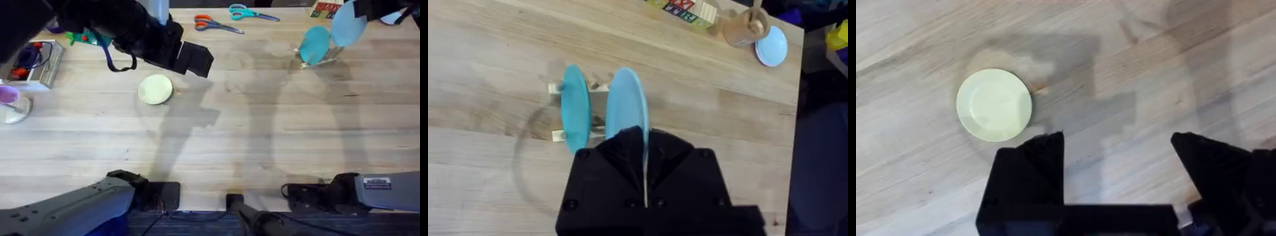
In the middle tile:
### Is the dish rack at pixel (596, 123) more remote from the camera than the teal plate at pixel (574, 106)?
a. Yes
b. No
a

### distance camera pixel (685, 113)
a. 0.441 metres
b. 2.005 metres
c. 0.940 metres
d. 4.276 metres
a

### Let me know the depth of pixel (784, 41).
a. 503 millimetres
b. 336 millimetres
a

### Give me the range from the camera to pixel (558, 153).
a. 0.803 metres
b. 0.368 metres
b

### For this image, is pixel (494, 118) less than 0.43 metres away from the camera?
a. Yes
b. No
a

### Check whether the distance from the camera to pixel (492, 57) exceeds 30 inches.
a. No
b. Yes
a

